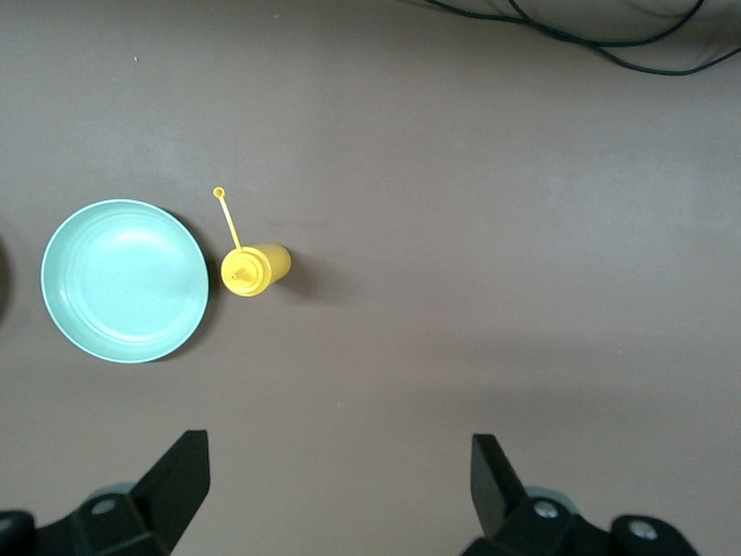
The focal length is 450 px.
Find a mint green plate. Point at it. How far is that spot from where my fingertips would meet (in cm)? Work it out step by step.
Where the fingertips would meet: pixel (344, 443), depth ≈ 16.4 cm
Mint green plate: pixel (124, 275), depth ≈ 55.5 cm
Forward = object depth − fingertip depth = 55.5 − 16.4 = 39.1 cm
Right of the fingertips ≈ -30.0 cm
Down from the fingertips ≈ -6.6 cm
Straight-line distance = √(forward² + right² + down²) = √(39.1² + (-30.0)² + (-6.6)²) = 49.7 cm
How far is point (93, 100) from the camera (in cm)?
54.0
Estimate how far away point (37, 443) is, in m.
0.577
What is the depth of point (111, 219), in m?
0.543
